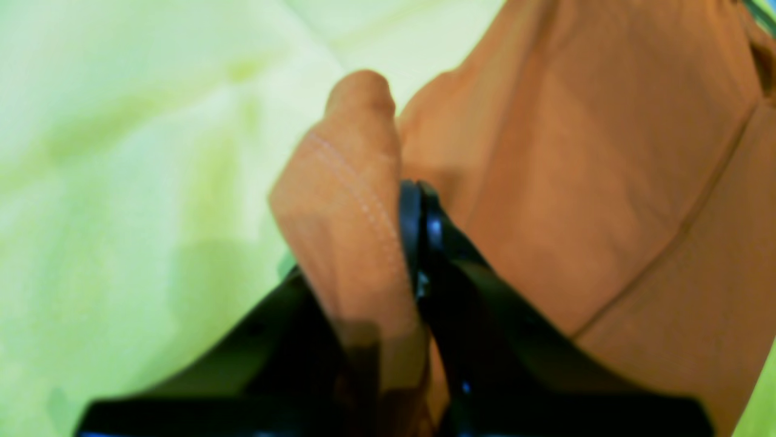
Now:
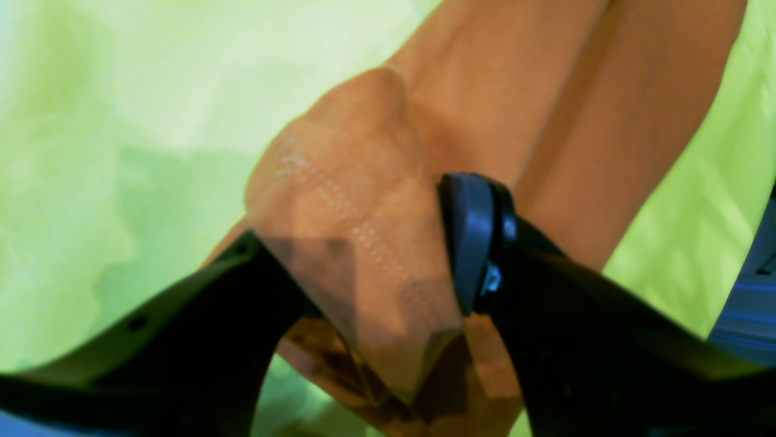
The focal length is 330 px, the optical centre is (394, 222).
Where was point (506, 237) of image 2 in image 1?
on the gripper
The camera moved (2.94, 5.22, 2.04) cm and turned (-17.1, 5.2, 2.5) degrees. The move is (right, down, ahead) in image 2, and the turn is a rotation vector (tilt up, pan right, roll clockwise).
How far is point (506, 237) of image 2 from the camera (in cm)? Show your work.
In image 1: it moves with the camera, so can't triangulate
Depth by eye ≈ 8.8 cm
